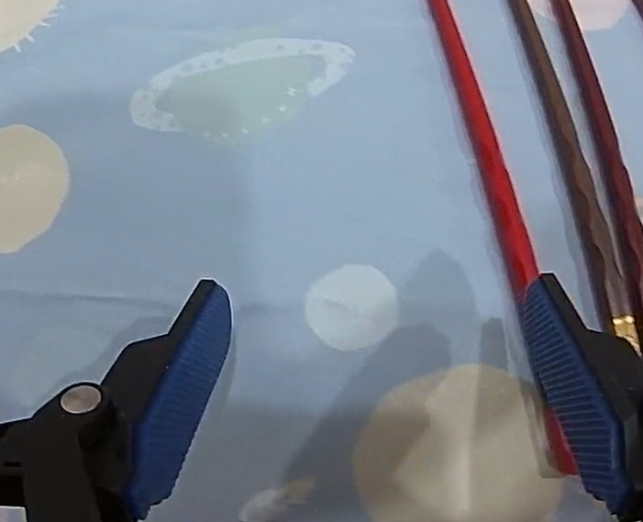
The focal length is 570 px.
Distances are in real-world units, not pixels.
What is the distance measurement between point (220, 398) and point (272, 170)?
0.221ft

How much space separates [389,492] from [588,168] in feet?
0.36

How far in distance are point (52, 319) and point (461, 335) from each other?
115 mm

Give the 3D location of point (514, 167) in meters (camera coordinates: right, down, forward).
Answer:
(0.057, -0.027, 0.160)

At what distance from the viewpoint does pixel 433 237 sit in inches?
6.10

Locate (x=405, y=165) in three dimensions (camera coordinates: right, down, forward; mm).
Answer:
(25, -28, 162)

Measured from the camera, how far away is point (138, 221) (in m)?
0.16

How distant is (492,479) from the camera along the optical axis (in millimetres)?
132

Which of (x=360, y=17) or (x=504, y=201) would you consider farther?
(x=360, y=17)

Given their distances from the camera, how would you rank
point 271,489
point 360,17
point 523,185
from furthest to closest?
point 360,17 > point 523,185 > point 271,489

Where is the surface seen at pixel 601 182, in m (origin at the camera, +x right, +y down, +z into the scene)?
(0.085, -0.021, 0.156)

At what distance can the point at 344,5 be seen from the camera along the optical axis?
0.603 feet

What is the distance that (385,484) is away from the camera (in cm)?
13.5

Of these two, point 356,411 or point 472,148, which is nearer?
point 356,411

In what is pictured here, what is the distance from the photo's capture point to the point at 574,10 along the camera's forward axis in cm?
17.8

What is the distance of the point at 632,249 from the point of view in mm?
146

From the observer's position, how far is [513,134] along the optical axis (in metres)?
0.16

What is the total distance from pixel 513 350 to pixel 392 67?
0.318ft

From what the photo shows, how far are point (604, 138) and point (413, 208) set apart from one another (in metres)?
0.07

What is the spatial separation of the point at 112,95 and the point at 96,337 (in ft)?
0.27

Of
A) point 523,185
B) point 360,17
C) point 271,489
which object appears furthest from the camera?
point 360,17

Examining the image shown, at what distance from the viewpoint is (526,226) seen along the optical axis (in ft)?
0.50
